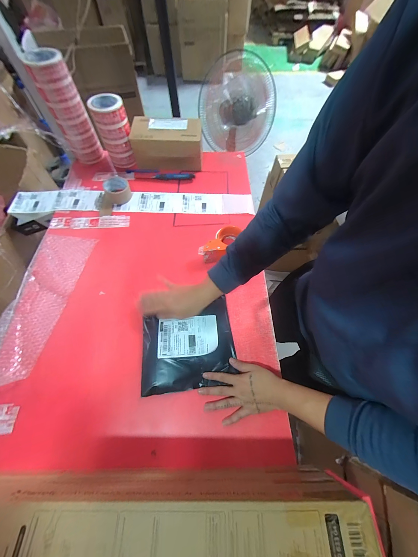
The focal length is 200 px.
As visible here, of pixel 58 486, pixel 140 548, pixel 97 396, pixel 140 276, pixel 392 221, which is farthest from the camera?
pixel 140 276

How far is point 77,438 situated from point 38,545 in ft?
0.625

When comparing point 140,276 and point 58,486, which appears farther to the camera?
point 140,276

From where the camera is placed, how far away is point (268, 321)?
556mm

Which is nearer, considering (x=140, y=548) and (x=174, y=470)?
(x=140, y=548)

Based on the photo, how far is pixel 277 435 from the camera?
429 mm

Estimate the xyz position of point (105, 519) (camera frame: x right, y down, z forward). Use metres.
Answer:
(-0.136, 0.321, 0.253)

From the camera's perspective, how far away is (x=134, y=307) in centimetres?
57.8

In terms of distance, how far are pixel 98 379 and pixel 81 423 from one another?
9.1 centimetres

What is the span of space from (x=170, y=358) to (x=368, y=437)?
38.5cm

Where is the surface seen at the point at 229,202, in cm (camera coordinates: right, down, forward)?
(7.8, -27.9, 78.5)

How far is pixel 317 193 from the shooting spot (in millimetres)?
289

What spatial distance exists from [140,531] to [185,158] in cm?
98.0

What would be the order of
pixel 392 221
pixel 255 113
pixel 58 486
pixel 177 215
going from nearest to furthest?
pixel 392 221
pixel 58 486
pixel 177 215
pixel 255 113

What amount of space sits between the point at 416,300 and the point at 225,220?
2.027 ft

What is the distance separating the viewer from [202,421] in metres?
0.450

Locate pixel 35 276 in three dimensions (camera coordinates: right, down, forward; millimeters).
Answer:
(-497, -2, 600)

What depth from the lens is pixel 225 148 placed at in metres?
1.407

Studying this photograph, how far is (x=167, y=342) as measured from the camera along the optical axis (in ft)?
1.654

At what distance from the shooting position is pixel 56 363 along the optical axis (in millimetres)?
497

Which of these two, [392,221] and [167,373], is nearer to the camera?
[392,221]

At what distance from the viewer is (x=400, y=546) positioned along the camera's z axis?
379 mm

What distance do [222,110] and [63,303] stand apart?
1.331 metres
